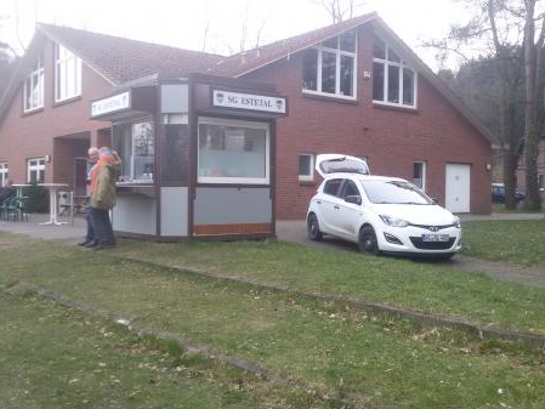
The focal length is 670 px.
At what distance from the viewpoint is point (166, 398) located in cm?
485

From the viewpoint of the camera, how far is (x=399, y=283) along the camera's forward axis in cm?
841

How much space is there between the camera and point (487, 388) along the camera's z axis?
4.90 m

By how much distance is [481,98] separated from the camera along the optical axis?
39508 millimetres

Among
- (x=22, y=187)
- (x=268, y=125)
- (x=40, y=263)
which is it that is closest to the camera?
(x=40, y=263)

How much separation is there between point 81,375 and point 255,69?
15.4 m

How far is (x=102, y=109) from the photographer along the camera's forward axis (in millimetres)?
13347

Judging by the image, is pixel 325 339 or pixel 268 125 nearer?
pixel 325 339

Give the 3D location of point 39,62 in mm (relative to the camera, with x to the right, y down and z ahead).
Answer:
(-9181, -5598, 26198)

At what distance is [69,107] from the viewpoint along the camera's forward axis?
76.7 ft

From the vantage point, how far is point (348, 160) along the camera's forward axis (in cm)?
1625

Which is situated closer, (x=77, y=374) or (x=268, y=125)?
(x=77, y=374)

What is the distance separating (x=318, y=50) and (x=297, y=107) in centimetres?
216

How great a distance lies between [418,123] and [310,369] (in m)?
20.6

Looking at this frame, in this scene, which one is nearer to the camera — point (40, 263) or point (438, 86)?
point (40, 263)

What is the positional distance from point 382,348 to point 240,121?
7.88 m

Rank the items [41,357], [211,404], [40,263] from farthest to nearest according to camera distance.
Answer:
[40,263] → [41,357] → [211,404]

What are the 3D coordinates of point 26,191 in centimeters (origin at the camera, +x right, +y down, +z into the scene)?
(-860, -47, 2319)

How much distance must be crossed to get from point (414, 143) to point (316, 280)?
55.9ft

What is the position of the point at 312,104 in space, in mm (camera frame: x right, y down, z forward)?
(1276, -3181, 21624)

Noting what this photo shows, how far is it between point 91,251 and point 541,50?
25.4 meters

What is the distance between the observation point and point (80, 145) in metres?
25.5

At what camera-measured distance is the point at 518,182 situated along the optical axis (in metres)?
59.7
